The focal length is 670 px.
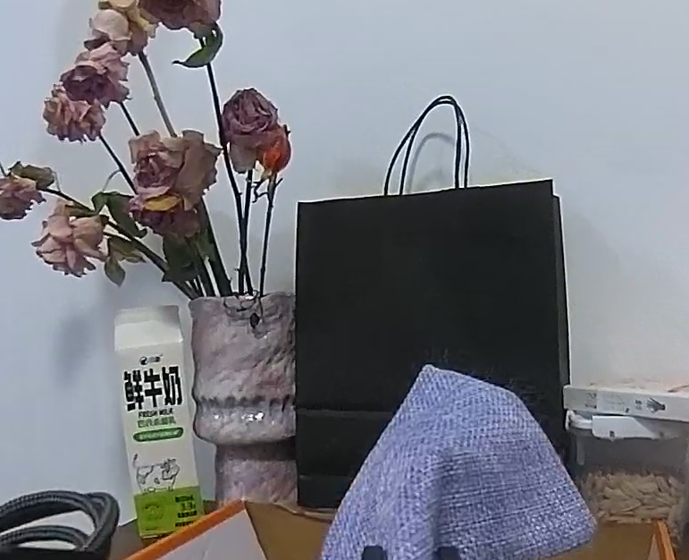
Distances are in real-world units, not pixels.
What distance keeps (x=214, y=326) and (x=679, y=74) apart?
52.9 centimetres

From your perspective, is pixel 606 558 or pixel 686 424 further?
pixel 686 424

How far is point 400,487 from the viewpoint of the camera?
0.518 ft

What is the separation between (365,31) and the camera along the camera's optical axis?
2.373ft

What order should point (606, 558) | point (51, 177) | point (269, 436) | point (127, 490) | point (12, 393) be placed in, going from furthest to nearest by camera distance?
point (12, 393) > point (127, 490) > point (51, 177) > point (269, 436) > point (606, 558)

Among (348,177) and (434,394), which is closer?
(434,394)

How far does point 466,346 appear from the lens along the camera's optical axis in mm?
560

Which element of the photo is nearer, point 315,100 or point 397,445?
point 397,445

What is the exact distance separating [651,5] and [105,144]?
706 millimetres

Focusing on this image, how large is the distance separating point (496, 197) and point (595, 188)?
0.464ft

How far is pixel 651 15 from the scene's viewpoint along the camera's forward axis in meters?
0.602

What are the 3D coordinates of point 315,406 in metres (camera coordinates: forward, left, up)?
(0.619, 0.027, -0.118)

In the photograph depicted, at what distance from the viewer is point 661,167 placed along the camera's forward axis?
0.599 metres

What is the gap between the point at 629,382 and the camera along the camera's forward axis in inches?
22.31

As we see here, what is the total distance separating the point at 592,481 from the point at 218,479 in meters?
0.375

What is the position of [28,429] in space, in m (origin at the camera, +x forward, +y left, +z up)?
(0.927, 0.493, -0.209)

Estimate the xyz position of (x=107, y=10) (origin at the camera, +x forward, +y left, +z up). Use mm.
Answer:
(586, 232, 270)

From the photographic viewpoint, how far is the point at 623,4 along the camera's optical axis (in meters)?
0.614

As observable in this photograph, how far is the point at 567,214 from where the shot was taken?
0.636m

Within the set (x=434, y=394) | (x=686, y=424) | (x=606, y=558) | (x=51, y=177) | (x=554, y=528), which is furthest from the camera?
(x=51, y=177)

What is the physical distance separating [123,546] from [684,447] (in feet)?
1.771

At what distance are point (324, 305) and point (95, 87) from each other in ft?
0.974

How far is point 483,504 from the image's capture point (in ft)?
0.543
